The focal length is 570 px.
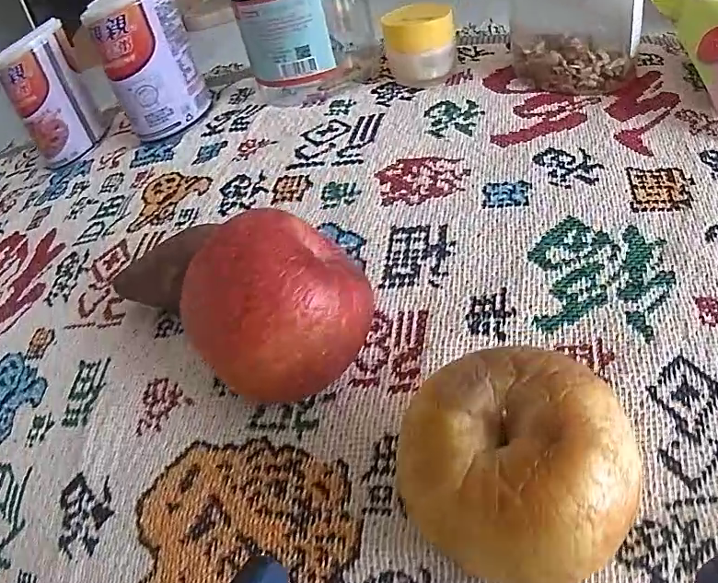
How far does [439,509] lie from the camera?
5.12 inches

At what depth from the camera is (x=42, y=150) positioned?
0.43 meters

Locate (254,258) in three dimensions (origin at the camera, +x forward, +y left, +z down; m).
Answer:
(0.177, 0.033, -0.011)

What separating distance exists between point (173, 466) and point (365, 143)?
20.5 cm

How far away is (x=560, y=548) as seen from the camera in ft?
0.38

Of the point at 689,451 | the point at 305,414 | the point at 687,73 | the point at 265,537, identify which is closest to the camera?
the point at 689,451

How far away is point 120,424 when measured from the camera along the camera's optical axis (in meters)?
0.23

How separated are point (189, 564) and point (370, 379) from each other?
9.6cm

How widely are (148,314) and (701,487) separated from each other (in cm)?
25.4

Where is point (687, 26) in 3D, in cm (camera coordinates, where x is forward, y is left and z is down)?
(29.1, -19.2, -18.2)

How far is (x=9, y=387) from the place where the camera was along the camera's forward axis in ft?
0.90

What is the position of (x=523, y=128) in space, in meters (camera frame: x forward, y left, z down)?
(0.301, -0.087, -0.094)

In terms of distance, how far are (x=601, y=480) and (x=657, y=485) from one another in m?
0.06

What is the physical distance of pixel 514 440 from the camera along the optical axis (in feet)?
0.42

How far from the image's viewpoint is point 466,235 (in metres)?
0.25

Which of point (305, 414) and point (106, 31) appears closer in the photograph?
point (305, 414)

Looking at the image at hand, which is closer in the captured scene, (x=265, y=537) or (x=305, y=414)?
(x=265, y=537)

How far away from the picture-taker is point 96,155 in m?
0.43

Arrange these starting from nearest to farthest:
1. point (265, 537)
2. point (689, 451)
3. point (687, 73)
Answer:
point (689, 451), point (265, 537), point (687, 73)

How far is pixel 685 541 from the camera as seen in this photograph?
138 mm

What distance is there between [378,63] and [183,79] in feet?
0.46

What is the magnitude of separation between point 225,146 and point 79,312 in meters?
0.14

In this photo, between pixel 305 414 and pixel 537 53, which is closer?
pixel 305 414
